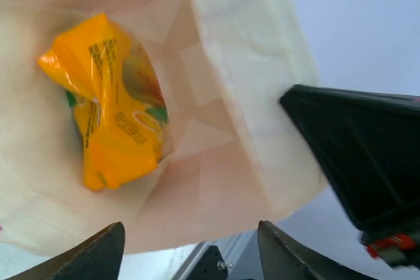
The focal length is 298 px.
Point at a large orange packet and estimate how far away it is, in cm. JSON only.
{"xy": [116, 115], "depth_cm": 23.5}
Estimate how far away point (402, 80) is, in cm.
43.0
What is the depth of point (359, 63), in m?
0.446
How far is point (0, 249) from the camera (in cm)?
25.4
